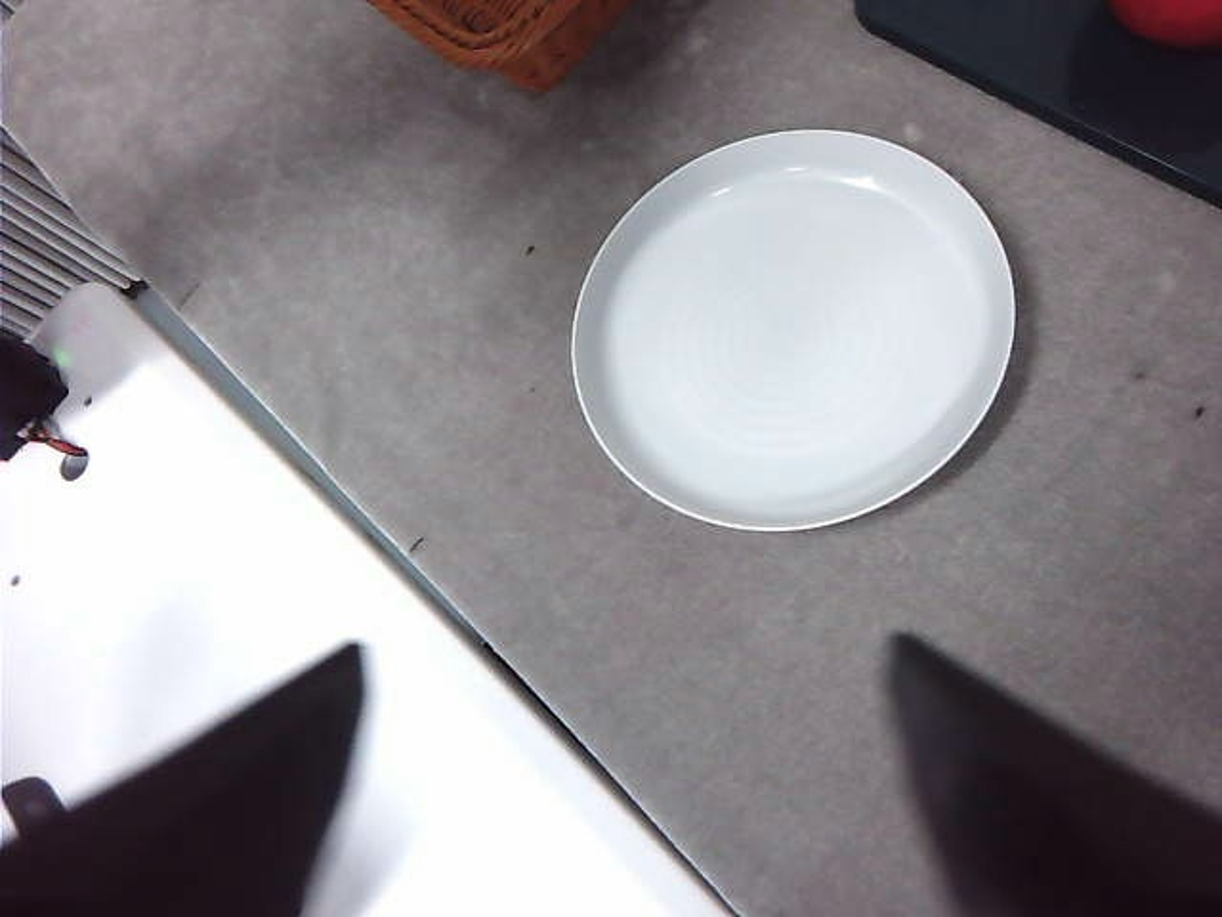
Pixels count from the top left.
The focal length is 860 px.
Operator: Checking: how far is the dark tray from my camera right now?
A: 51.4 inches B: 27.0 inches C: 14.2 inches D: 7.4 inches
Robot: C
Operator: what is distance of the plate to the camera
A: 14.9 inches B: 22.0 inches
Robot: A
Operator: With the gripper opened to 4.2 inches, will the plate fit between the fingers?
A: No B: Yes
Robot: A
